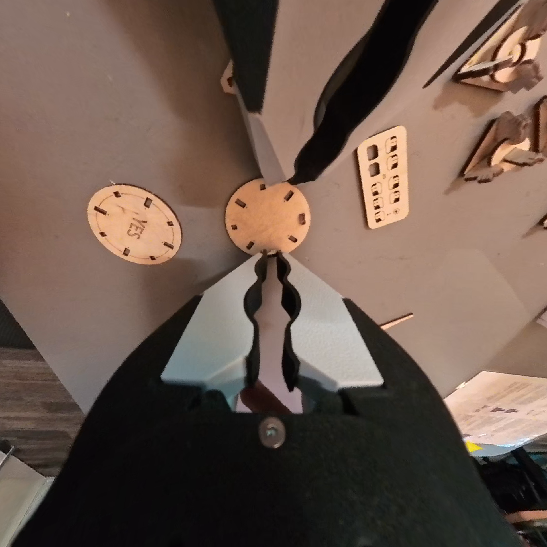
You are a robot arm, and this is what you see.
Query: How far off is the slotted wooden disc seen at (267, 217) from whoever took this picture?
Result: Somewhere near 14.2 cm.
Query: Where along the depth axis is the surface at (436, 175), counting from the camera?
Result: The surface at (436, 175) sits about 13.5 cm away.
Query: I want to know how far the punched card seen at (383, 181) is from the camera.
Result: It's about 13.2 cm away.
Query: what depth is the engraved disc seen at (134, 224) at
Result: Its depth is about 14.0 cm.
